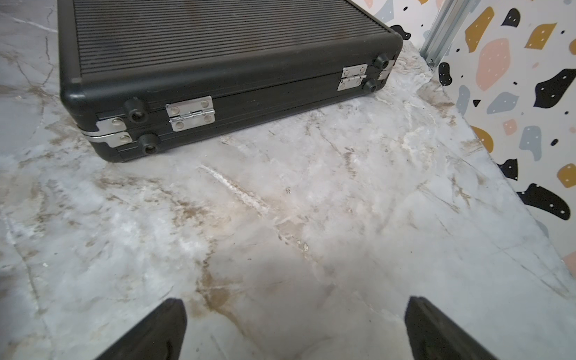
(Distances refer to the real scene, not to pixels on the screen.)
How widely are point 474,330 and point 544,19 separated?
335 millimetres

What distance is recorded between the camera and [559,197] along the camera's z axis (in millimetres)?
242

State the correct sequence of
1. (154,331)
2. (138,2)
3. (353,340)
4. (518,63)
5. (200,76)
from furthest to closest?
(518,63)
(138,2)
(200,76)
(353,340)
(154,331)

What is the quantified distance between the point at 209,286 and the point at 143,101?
0.120 m

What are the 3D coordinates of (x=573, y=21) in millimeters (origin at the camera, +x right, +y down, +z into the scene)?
(301, -155, 233)

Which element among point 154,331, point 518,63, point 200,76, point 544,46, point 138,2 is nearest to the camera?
point 154,331

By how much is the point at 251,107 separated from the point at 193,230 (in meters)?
0.106

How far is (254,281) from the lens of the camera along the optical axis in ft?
0.509

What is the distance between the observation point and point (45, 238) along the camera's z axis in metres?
0.156

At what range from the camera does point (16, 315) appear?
0.431 feet

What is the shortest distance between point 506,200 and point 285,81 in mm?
237

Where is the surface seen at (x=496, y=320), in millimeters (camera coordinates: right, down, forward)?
(143, 90, 157)

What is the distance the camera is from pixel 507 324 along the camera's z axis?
6.18 inches

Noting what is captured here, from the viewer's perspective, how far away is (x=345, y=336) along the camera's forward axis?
0.470 feet

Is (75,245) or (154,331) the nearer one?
(154,331)

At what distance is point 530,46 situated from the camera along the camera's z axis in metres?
0.272

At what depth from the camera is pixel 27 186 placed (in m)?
0.175

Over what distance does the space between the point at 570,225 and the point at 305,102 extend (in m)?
0.299

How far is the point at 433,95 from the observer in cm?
30.8

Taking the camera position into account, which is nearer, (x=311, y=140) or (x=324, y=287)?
(x=324, y=287)

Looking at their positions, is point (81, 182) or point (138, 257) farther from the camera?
point (81, 182)

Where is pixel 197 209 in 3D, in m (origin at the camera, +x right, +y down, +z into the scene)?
(-0.067, 0.020, 0.179)

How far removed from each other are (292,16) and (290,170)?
0.489 feet
